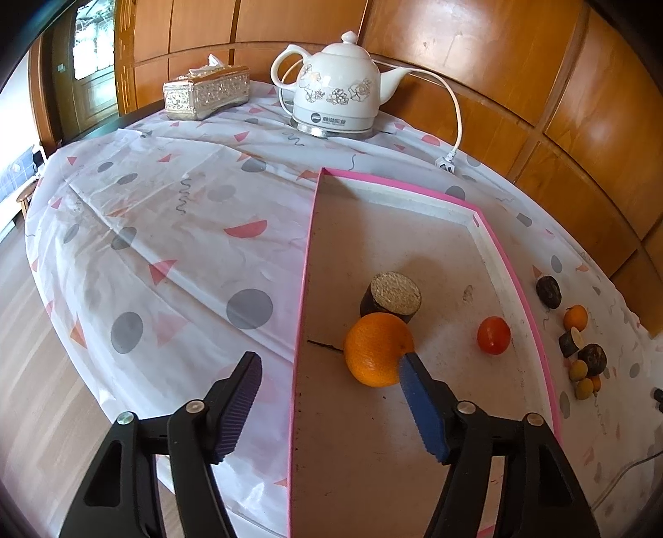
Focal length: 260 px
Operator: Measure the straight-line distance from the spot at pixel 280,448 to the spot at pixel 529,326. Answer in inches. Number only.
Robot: 8.1
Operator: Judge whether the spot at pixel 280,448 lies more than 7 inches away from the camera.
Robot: Nope.
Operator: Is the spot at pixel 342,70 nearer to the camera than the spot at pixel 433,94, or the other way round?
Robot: spot at pixel 342,70
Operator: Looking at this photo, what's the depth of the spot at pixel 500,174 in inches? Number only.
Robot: 15.1
